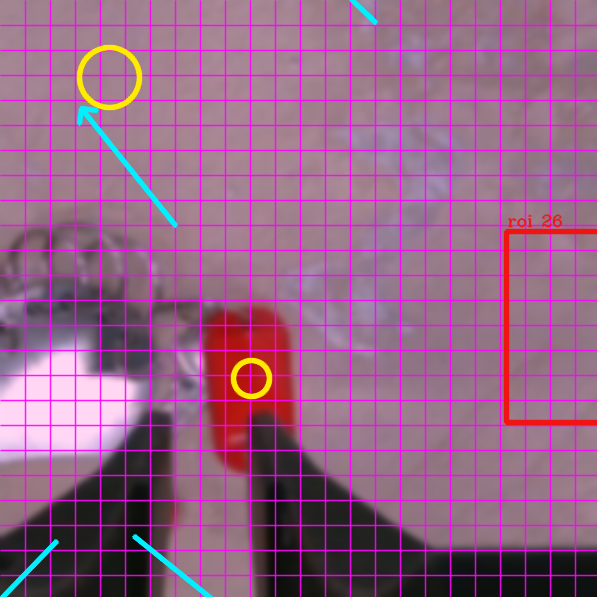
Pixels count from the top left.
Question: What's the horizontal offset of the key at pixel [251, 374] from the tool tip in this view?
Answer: 1.0 cm to the right

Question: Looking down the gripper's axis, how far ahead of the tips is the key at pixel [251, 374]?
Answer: About 2.8 cm

